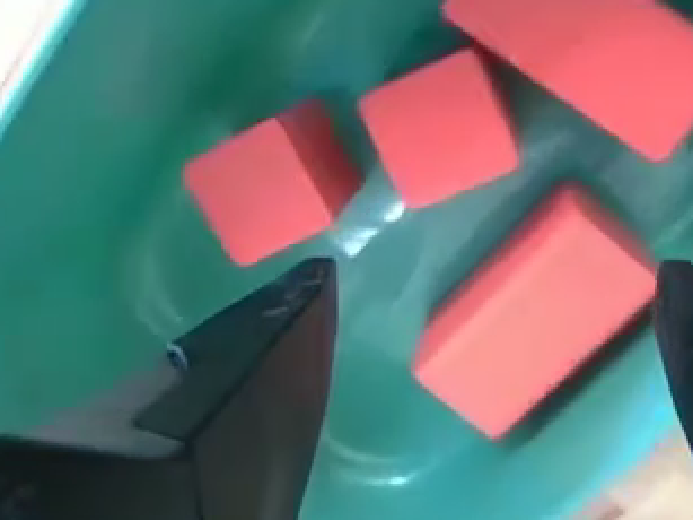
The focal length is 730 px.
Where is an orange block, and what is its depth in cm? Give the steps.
Pixel: (560, 288)
Edge pixels: (482, 265), (581, 364)
Apparent span = sqrt((581 - 482)^2 + (364 - 265)^2) = 140 px
Physical span: about 3.5 cm
Depth = focal length * physical span / apparent span = 730 * 3.5 / 140 = 18.2 cm
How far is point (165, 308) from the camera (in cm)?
22.3
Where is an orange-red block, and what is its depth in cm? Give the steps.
Pixel: (274, 184)
Edge pixels: (207, 221), (342, 148)
Apparent span = sqrt((342 - 207)^2 + (221 - 148)^2) = 153 px
Physical span: about 3.9 cm
Depth = focal length * physical span / apparent span = 730 * 3.9 / 153 = 18.6 cm
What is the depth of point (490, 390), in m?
0.186
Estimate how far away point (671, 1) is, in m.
0.181
